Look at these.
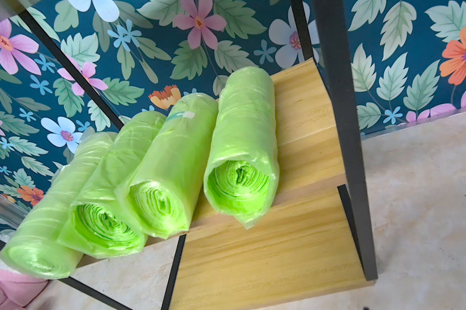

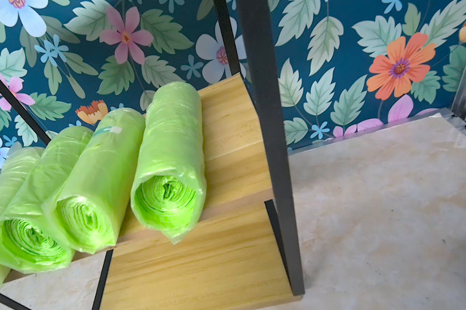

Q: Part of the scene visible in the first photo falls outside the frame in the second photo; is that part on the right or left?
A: Left.
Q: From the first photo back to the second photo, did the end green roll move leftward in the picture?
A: Yes.
